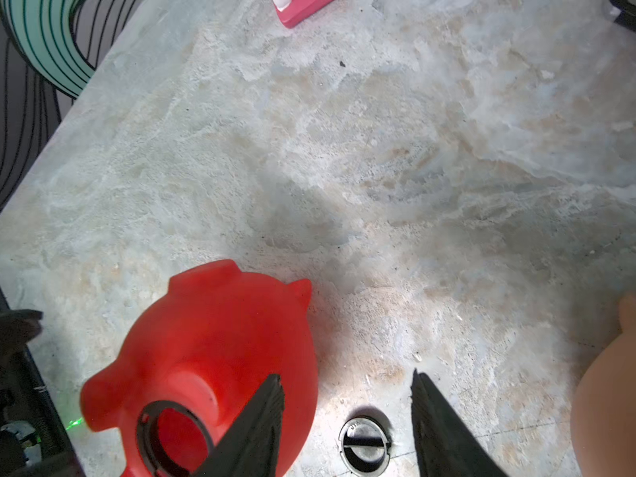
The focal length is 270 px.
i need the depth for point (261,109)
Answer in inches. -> 9.8
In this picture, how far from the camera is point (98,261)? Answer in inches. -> 11.9
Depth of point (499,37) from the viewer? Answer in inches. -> 7.1
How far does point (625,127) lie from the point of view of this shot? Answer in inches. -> 5.9
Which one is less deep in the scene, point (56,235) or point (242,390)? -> point (242,390)
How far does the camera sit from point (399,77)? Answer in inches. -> 8.0
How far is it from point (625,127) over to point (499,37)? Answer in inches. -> 3.9
